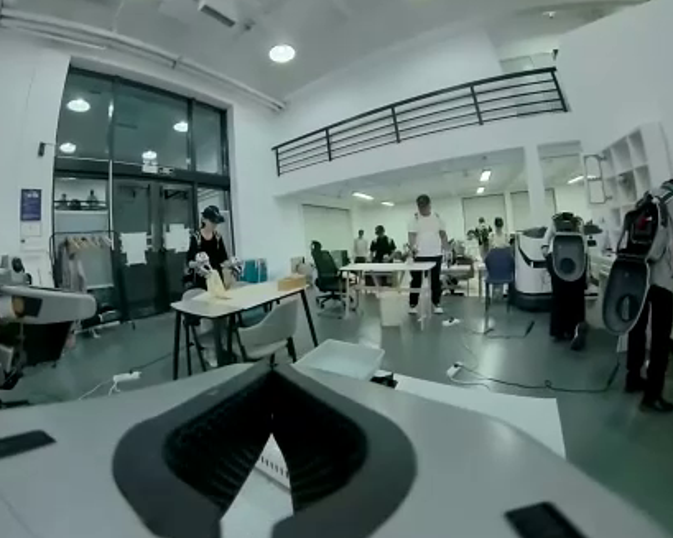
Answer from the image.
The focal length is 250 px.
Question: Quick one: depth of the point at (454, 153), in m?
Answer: 4.012 metres

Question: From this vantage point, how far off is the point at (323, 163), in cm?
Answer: 532.9 centimetres

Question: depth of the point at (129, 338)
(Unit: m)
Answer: 2.641 metres

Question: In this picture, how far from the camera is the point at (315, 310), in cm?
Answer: 421.2 centimetres

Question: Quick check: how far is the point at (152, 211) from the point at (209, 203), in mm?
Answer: 1342 millimetres

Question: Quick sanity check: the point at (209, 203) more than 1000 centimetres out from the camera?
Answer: no

